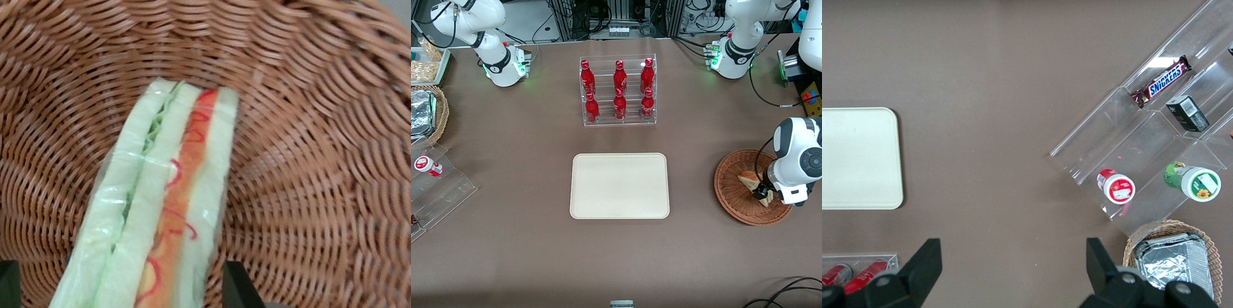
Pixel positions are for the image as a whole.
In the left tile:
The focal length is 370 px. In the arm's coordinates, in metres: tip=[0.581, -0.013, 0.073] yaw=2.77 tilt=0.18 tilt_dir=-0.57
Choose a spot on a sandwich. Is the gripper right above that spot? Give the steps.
Sandwich: at (159, 232)
Going straight down, the gripper lands at: (124, 268)
Error right in the image ≈ 0.019 m
Error up in the image ≈ 0.025 m
Image right, in the arm's axes = (cos(yaw), sin(yaw)) = (cos(2.77), sin(2.77)) = (-0.932, 0.363)
Image up, in the arm's axes = (-sin(yaw), cos(yaw)) = (-0.363, -0.932)
Move = error right * image right + error up * image up = 0.019 * (-0.932, 0.363) + 0.025 * (-0.363, -0.932) = (-0.027, -0.016) m
New position = tip + move = (0.581, -0.013) + (-0.027, -0.016) = (0.554, -0.029) m
Distance to move = sqrt((-0.027)^2 + (-0.016)^2) = 0.031 m
Lined up (within 0.02 m)? 0.031 >= 0.02, so no
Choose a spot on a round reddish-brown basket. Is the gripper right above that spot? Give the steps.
Round reddish-brown basket: at (6, 155)
Going straight down, the gripper lands at: (124, 268)
Error right in the image ≈ -0.089 m
Error up in the image ≈ 0.041 m
Image right, in the arm's axes = (cos(yaw), sin(yaw)) = (cos(2.77), sin(2.77)) = (-0.932, 0.363)
Image up, in the arm's axes = (-sin(yaw), cos(yaw)) = (-0.363, -0.932)
Move = error right * image right + error up * image up = -0.089 * (-0.932, 0.363) + 0.041 * (-0.363, -0.932) = (0.068, -0.071) m
New position = tip + move = (0.581, -0.013) + (0.068, -0.071) = (0.649, -0.084) m
Distance to move = sqrt(0.068^2 + (-0.071)^2) = 0.098 m
Lined up (within 0.02 m)? 0.098 >= 0.02, so no
